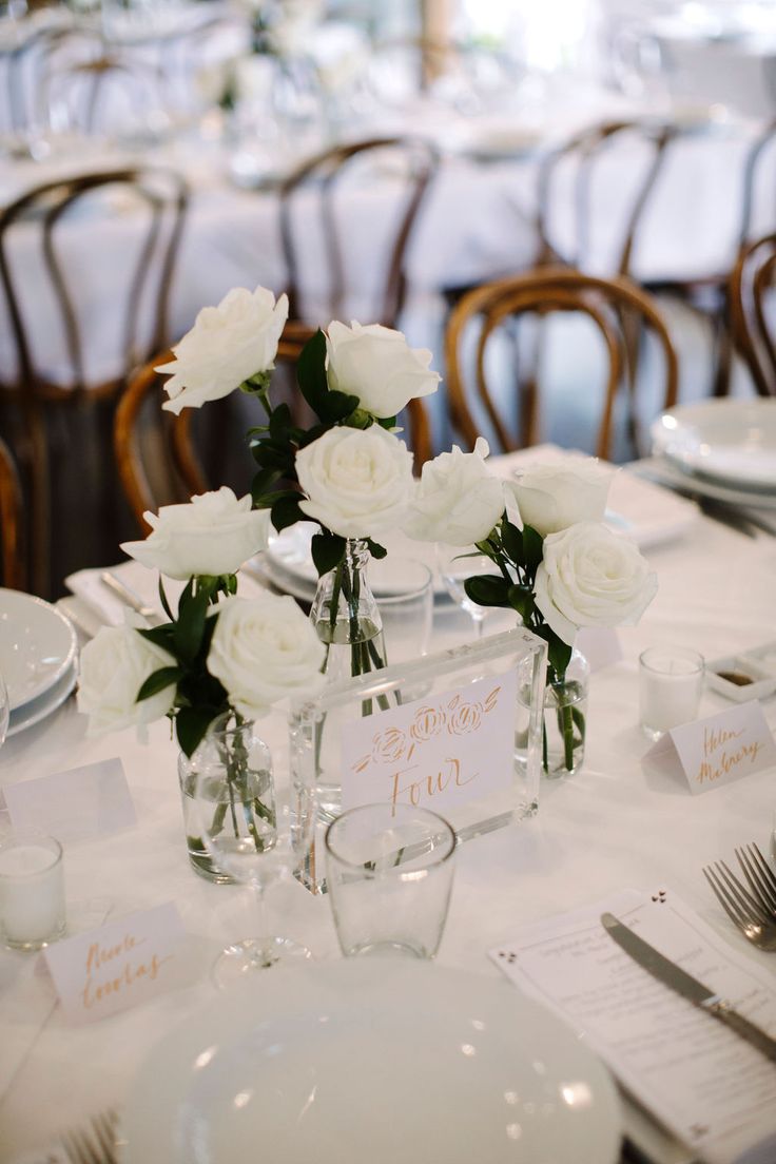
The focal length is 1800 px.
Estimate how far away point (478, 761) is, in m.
1.324
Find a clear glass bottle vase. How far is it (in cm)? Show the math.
Position in the image: (349, 616)
Edge pixels: (348, 539), (350, 675)
Size in the image = √((350 − 348)² + (675 − 539)²) = 136 px
Actual size ≈ 10.1 cm
Distance from the camera = focal length × actual size ÷ size in the image = 1800 × 10.1 ÷ 136 = 133.7 cm
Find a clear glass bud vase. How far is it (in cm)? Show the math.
Position in the image: (226, 791)
Edge pixels: (211, 880), (238, 717)
Size in the image = √((238 − 211)² + (880 − 717)²) = 165 px
Actual size ≈ 11.5 cm
Distance from the camera = focal length × actual size ÷ size in the image = 1800 × 11.5 ÷ 165 = 125.5 cm
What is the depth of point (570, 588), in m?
1.243
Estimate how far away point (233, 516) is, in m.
1.178
